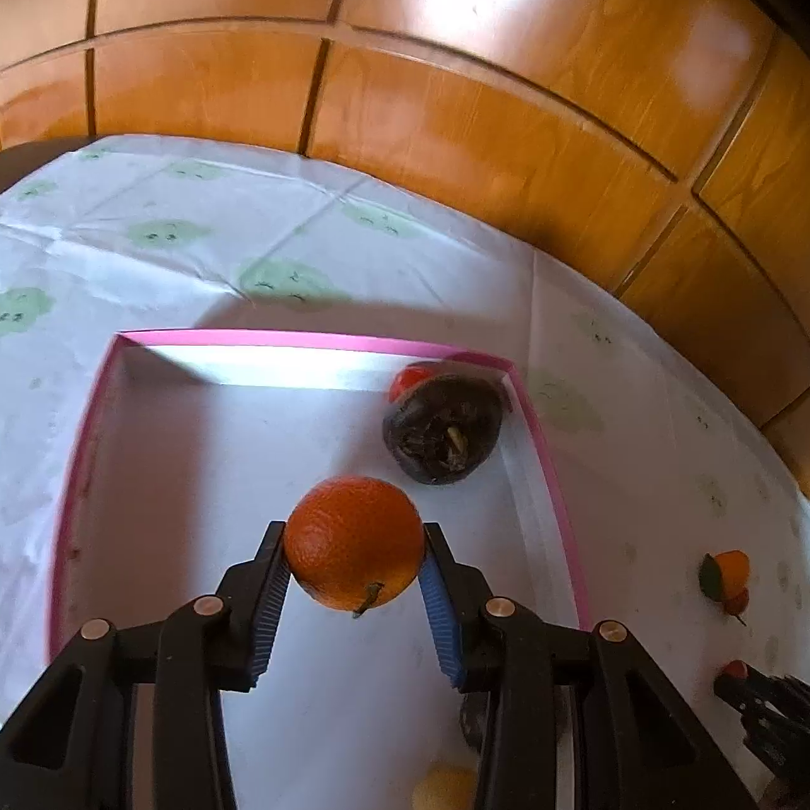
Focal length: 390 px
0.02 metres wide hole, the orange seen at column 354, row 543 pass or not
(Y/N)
N

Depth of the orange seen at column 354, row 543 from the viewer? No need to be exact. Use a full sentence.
The camera sees the orange seen at column 354, row 543 at a depth of 9 centimetres.

